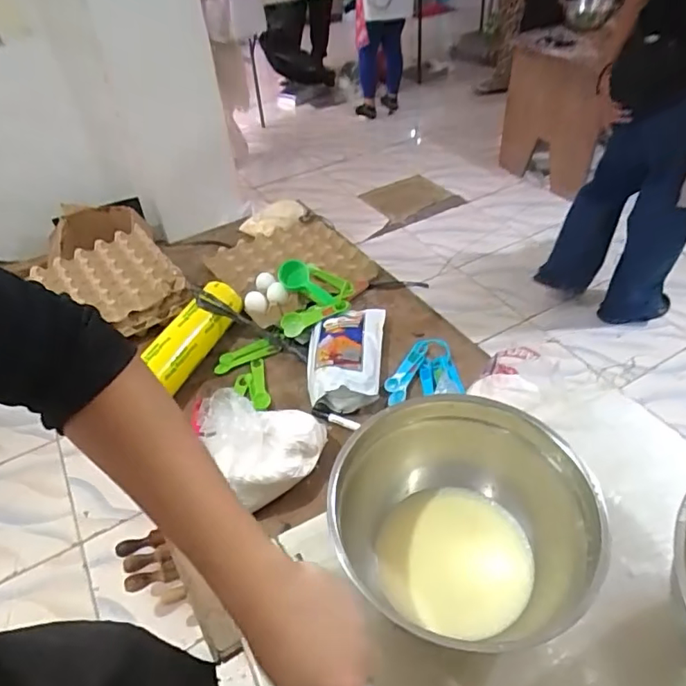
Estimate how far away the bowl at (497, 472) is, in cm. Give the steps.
Edge pixels: (327, 524), (607, 524)
Real size ≈ 29.5 cm
Size in pixels = 607 - 327 = 280 px
Focal length ≈ 530 px
Depth = focal length · real size / size in pixels = 530 · 29.5 / 280 = 55.8 cm
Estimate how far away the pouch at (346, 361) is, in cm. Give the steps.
Edge pixels: (346, 312), (346, 413)
Real size ≈ 18.3 cm
Size in pixels = 413 - 312 = 101 px
Depth = focal length · real size / size in pixels = 530 · 18.3 / 101 = 96.0 cm
